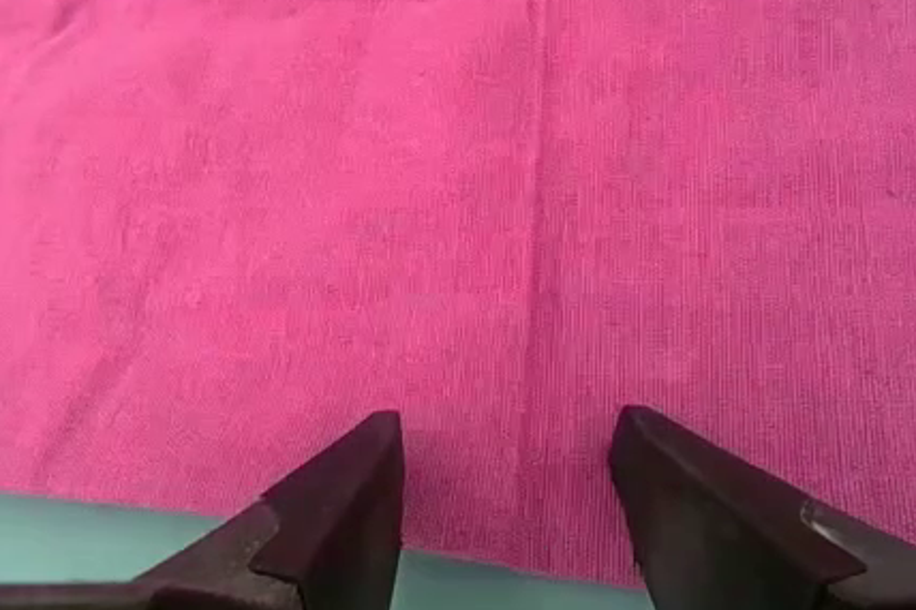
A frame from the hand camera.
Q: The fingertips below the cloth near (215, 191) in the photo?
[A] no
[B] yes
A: [B] yes
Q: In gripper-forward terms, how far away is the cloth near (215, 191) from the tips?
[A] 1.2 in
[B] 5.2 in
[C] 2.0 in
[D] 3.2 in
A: [C] 2.0 in
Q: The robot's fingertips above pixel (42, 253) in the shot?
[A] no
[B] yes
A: [A] no
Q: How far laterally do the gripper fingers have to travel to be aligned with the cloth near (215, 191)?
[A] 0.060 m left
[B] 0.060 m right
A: [A] 0.060 m left
